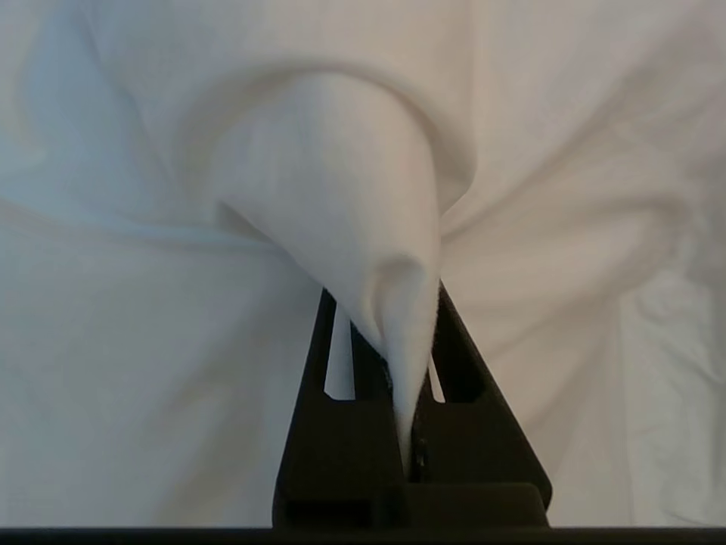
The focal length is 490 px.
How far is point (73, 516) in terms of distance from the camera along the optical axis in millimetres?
254

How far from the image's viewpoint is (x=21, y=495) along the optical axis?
0.836ft

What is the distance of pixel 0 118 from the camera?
278 mm

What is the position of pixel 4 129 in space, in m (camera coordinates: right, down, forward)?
(-0.210, -0.084, 0.277)

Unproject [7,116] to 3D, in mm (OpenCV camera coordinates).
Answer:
(-210, -92, 279)

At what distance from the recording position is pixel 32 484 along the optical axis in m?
0.26

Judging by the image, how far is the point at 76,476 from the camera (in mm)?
258

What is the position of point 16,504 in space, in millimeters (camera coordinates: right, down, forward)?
(-187, 125, 254)

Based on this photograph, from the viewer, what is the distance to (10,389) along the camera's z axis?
0.26 m

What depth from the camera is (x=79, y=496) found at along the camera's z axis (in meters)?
0.26

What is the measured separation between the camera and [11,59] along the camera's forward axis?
288 mm

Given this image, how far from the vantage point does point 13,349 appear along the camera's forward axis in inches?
10.13
